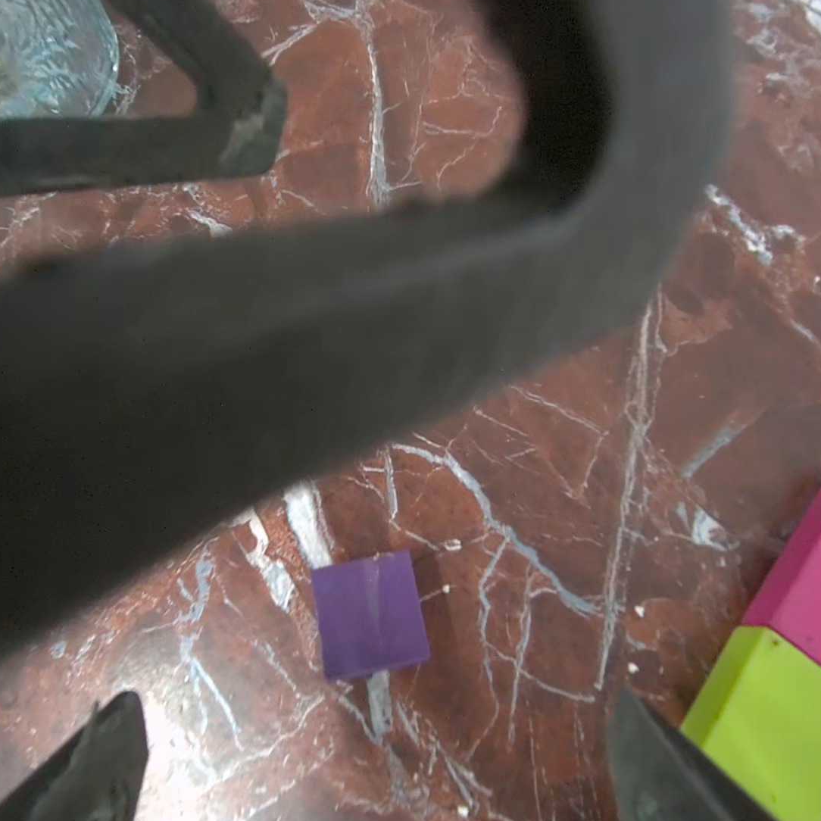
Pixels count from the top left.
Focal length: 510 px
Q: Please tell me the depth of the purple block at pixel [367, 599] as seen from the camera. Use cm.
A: 14.8 centimeters
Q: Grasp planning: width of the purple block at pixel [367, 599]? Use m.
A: 0.029 meters
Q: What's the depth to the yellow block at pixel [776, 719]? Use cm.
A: 13.0 centimeters
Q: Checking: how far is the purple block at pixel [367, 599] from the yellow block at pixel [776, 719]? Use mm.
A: 109 millimeters
